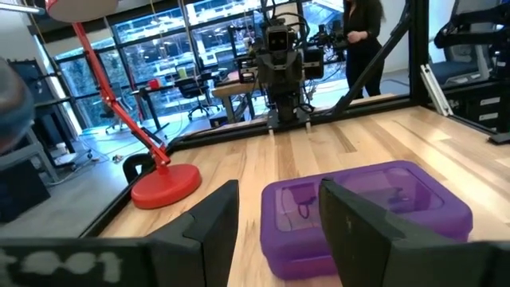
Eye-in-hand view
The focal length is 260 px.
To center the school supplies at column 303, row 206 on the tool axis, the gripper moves 4.7 cm right and 12.4 cm down.
